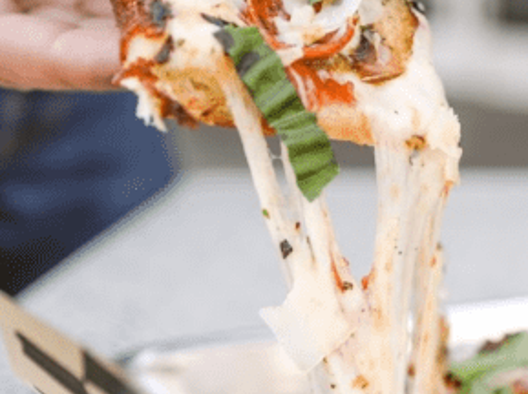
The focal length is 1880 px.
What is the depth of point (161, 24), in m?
0.484
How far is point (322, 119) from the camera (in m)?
0.499
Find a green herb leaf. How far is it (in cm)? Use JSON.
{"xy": [282, 108], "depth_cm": 48.5}
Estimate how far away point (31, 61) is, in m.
0.591
